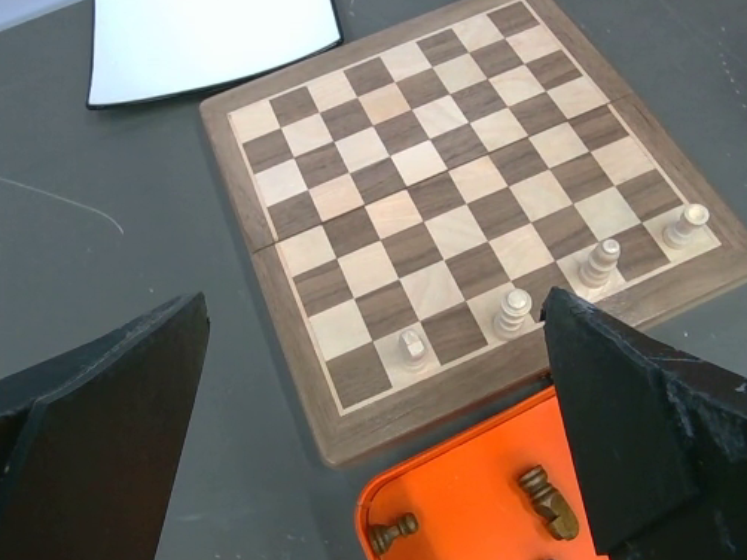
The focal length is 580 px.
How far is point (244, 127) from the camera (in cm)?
43.2
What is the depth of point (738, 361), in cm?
34.2
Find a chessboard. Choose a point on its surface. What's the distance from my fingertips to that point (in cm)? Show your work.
Where the fingertips would meet: at (373, 307), depth ≈ 14.9 cm
Chessboard: at (439, 164), depth ≈ 39.7 cm
Ahead = object depth − fingertip depth = 39.7 − 14.9 = 24.8 cm
Right of the fingertips ≈ 4.7 cm
Down from the fingertips ≈ -6.5 cm
Distance = √(ahead² + right² + down²) = √(24.8² + 4.7² + (-6.5)²) = 26.1 cm
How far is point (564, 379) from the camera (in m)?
0.132
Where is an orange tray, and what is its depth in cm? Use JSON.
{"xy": [482, 536], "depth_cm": 31.3}
